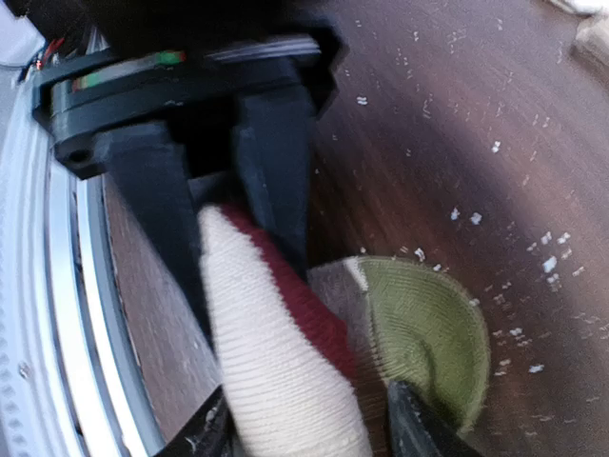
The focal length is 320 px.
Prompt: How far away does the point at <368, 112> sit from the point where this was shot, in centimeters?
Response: 15.8

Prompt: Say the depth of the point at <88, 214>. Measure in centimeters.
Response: 16.5

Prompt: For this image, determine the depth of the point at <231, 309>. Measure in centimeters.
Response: 7.4

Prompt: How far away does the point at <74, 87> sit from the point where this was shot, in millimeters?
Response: 66

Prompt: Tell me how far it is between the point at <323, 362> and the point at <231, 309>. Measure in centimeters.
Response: 2.5

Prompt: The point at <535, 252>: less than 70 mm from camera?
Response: No.

